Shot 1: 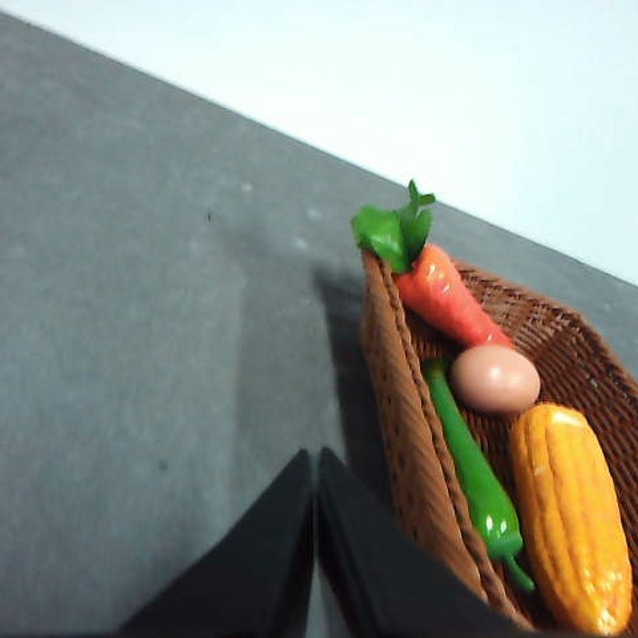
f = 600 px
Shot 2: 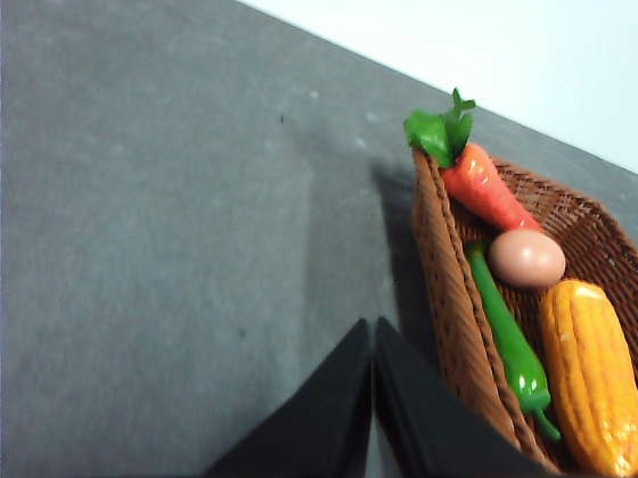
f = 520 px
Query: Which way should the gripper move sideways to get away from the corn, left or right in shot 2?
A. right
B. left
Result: B
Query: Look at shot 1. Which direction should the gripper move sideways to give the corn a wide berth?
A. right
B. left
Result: B
